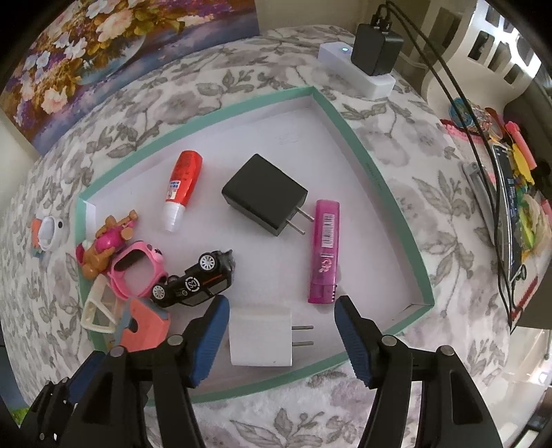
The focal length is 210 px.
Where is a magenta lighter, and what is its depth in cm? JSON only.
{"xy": [326, 218], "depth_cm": 15.8}
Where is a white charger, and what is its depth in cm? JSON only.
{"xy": [259, 332], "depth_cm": 12.8}
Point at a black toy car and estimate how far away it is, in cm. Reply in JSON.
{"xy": [204, 280], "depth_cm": 13.2}
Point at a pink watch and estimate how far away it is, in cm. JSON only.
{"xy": [135, 252], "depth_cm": 15.4}
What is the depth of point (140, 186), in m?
0.183
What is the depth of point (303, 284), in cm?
15.9
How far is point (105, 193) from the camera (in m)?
0.179
